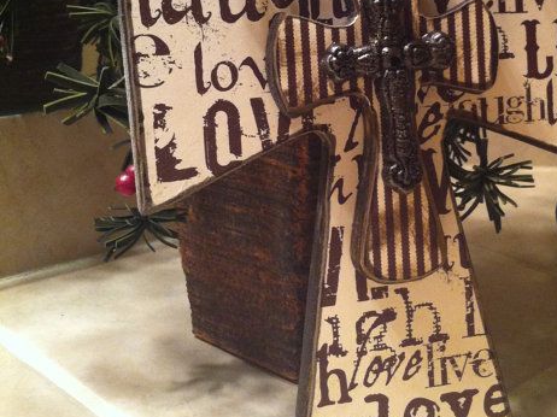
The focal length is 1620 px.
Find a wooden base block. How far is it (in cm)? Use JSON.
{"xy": [254, 254], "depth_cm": 73.5}
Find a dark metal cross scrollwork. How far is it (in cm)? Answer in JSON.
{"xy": [392, 78], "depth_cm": 62.9}
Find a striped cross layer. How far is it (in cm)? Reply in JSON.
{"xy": [364, 46], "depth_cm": 62.9}
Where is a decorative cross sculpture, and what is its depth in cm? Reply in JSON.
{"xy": [362, 103], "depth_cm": 63.5}
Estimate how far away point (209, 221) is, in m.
0.752
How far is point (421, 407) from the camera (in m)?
0.650
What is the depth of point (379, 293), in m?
0.643
